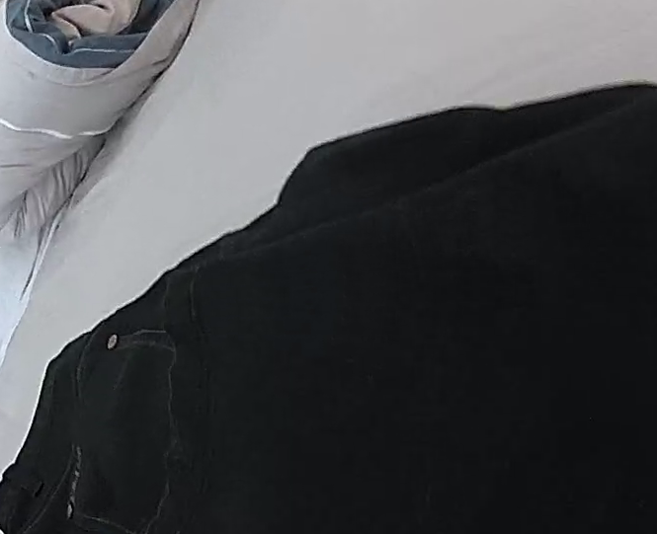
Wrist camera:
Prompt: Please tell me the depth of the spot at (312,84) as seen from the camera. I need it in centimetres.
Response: 38.3 centimetres.

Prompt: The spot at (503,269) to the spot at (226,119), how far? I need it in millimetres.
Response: 385 millimetres.

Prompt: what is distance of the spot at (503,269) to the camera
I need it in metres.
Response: 0.155 metres.

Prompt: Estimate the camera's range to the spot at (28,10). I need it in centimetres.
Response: 68.6 centimetres.

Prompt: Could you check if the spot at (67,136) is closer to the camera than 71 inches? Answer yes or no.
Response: Yes.

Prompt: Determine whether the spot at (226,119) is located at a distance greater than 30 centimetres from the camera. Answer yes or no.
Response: Yes.

